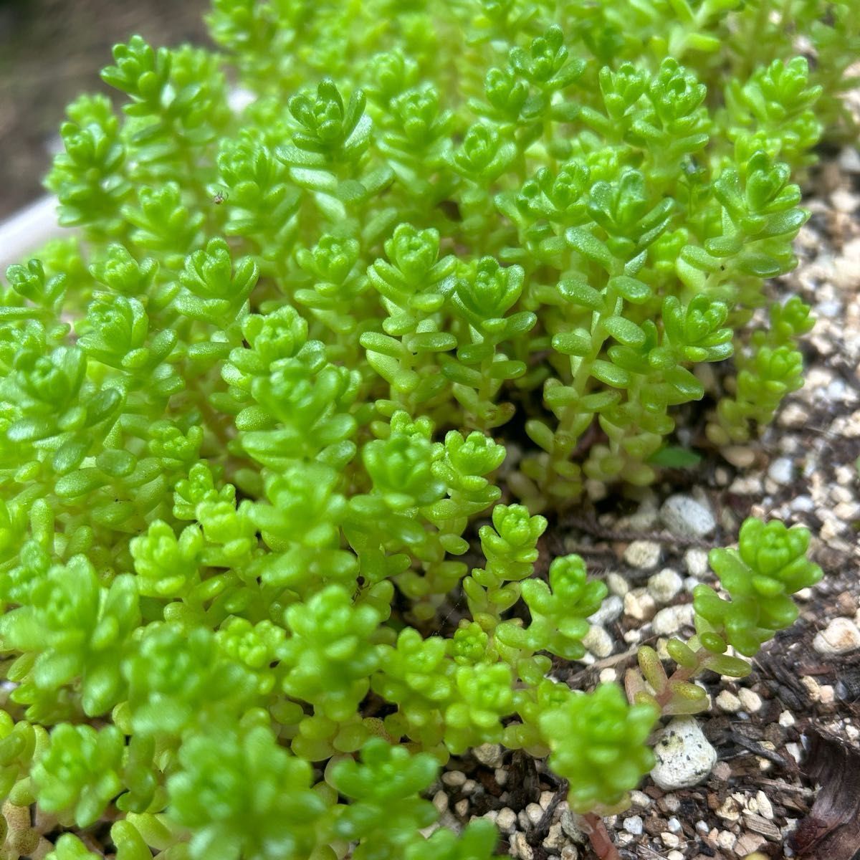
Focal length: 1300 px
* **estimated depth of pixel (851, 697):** 13.6 cm
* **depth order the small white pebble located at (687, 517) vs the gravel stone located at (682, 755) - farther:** the small white pebble
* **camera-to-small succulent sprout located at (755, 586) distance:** 11.9 cm
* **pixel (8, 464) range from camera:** 13.3 cm
